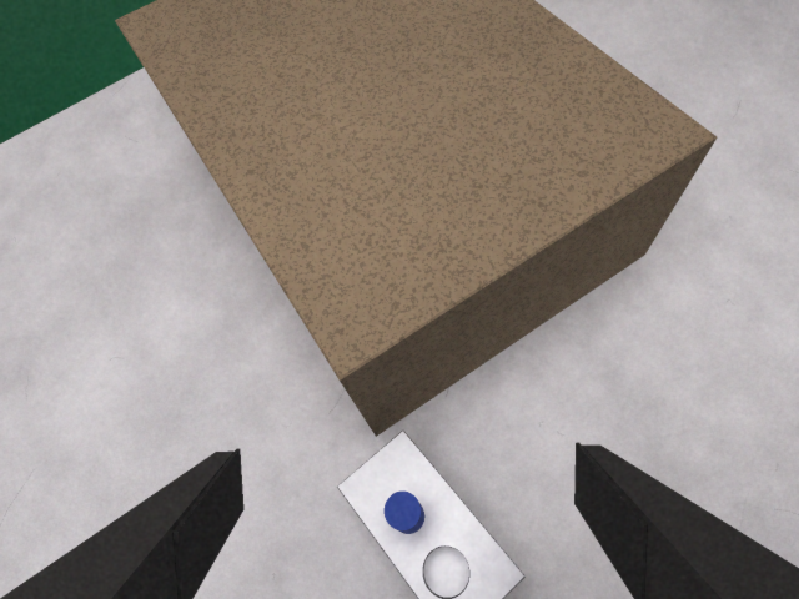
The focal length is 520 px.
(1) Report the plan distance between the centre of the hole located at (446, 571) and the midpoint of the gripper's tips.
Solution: 2.4 centimetres
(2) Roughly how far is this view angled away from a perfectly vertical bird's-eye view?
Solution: 27 degrees
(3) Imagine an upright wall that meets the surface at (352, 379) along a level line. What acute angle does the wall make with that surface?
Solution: 1 degree
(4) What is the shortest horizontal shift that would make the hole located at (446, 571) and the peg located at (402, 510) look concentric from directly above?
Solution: 2.4 centimetres
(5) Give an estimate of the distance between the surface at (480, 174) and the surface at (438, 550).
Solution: 15.4 centimetres
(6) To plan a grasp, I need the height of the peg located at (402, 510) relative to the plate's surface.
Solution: 2.7 centimetres
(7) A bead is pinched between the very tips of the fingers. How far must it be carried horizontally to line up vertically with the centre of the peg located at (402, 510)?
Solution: 0.8 centimetres
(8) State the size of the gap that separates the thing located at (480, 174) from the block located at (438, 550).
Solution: 1.2 centimetres
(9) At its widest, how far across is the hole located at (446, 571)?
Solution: 1.8 centimetres
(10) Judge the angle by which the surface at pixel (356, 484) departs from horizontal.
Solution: 0 degrees
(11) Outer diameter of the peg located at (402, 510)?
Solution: 1.3 centimetres
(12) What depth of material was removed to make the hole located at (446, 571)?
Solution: 1.2 centimetres
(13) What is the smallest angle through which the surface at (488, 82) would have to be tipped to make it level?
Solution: 0 degrees
